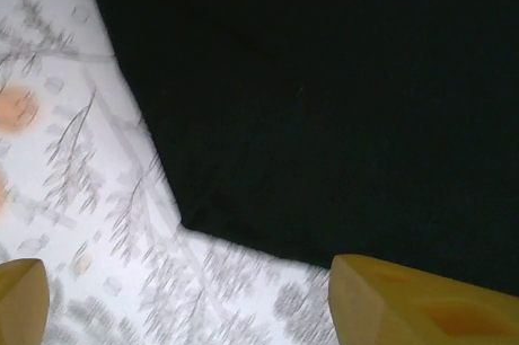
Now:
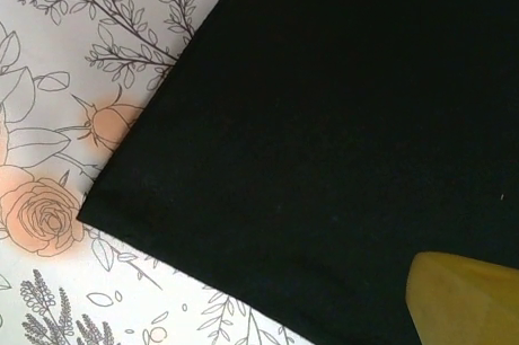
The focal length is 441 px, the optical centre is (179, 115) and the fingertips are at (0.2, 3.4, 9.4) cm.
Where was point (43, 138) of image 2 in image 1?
out of view
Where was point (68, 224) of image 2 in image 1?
out of view
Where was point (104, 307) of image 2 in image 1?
[37, 250]
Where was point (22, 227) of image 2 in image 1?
out of view
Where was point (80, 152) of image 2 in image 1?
out of view
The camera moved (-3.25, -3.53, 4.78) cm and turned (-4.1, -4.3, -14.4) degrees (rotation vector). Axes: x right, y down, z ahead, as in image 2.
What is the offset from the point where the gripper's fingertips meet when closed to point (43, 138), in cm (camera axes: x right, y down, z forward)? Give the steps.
Same point in image 1: out of view, so can't triangulate
Depth by eye ≈ 13.6 cm
Right of the camera = (x − centre x) × depth / focal length = (43 − 179) × 13.6 / 441 = -4.2 cm
Down from the camera = (y − centre y) × depth / focal length = (138 − 115) × 13.6 / 441 = 0.7 cm
From the fingertips = (right, down, depth) − fingertips = (-4.2, 0.7, 13.6) − (0.2, 3.4, 9.4) = (-4.4, -2.7, 4.2) cm
Between the fingers? no
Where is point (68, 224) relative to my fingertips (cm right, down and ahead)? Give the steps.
Same point in image 1: out of view, so can't triangulate
Depth by eye ≈ 14.2 cm
Right of the camera = (x − centre x) × depth / focal length = (68 − 179) × 14.2 / 441 = -3.6 cm
Down from the camera = (y − centre y) × depth / focal length = (224 − 115) × 14.2 / 441 = 3.5 cm
From the fingertips = (right, down, depth) − fingertips = (-3.6, 3.5, 14.2) − (0.2, 3.4, 9.4) = (-3.8, 0.1, 4.8) cm
Between the fingers? no
